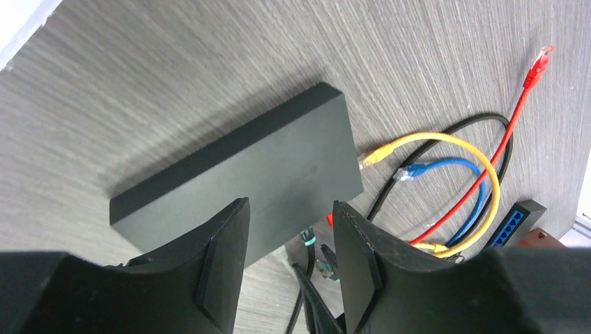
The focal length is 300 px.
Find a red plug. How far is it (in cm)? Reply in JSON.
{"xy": [542, 60], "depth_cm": 29.8}
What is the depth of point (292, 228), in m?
0.240
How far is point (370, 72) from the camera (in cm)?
22.7
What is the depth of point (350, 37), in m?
0.203
